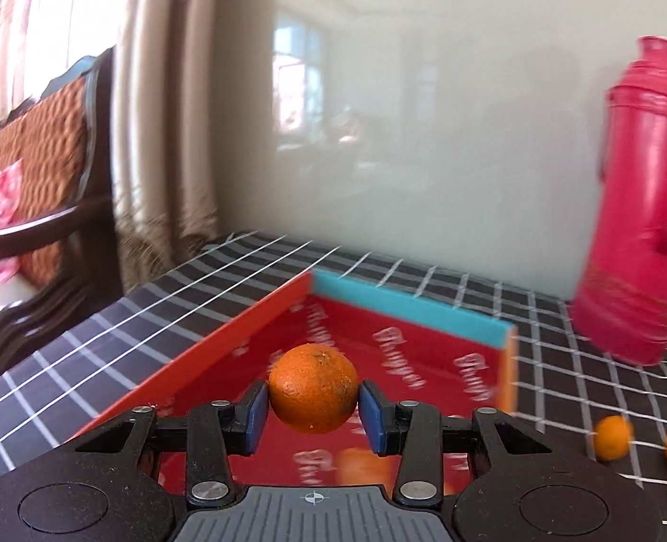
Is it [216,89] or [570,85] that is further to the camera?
[216,89]

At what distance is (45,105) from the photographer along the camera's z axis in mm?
590

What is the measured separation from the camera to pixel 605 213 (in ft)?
0.972

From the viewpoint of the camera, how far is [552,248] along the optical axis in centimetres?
41.2

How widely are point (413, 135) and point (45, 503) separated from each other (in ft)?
1.628

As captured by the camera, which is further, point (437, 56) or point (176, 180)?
point (176, 180)

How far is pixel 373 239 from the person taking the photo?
51.7cm

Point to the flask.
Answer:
(638, 203)

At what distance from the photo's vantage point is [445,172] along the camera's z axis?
44.7 cm

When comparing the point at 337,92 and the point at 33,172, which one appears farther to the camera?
the point at 33,172

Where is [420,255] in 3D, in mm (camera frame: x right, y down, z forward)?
(124, -23, 494)

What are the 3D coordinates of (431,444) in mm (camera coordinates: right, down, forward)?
(24, 41, 76)

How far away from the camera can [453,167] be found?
441 millimetres

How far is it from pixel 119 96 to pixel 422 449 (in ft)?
1.951

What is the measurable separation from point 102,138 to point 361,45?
481 millimetres

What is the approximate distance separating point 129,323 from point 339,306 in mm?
199

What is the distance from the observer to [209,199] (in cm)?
55.0

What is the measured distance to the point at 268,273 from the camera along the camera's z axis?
41.4 centimetres
